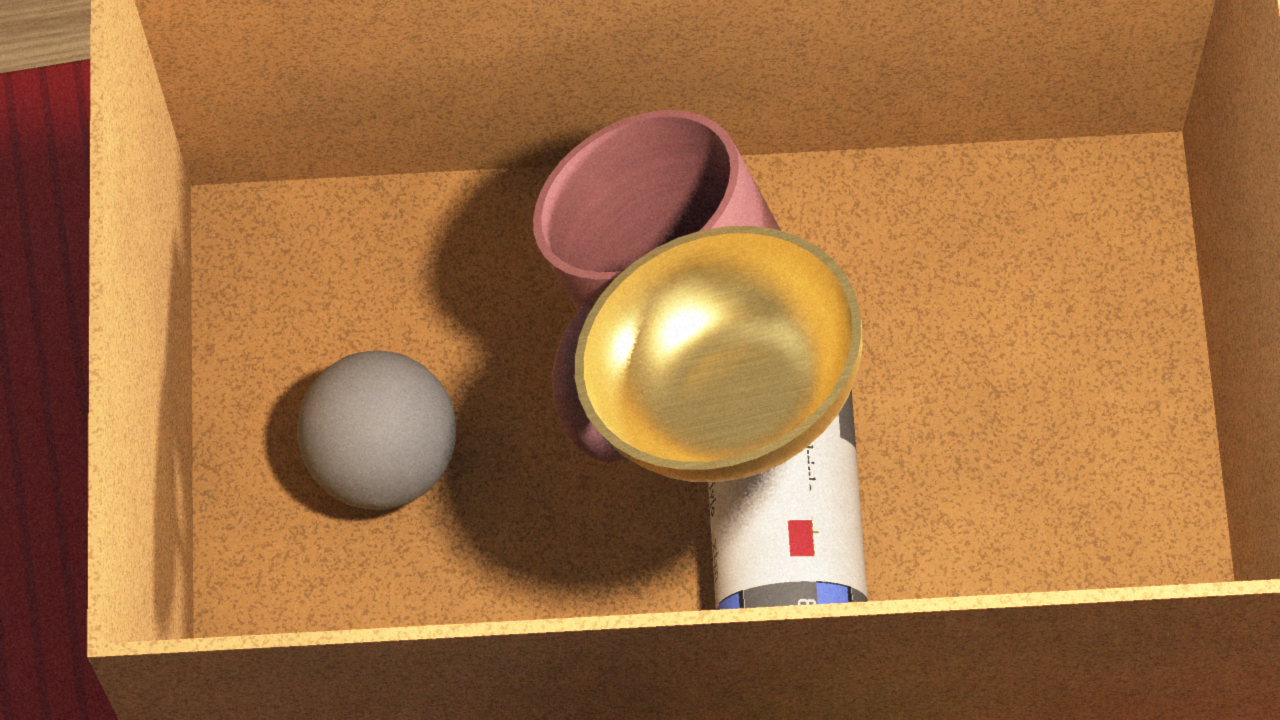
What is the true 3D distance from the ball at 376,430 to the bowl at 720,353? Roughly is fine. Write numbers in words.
fifteen centimetres
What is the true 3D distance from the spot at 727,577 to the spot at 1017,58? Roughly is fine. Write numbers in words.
twenty-two centimetres
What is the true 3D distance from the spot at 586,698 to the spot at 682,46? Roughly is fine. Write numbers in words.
twenty-seven centimetres
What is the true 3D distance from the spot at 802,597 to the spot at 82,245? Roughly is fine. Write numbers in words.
thirty-one centimetres
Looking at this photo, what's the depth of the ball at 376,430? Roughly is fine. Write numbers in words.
one hundred thirty-four centimetres
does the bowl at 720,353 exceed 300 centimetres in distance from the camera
no
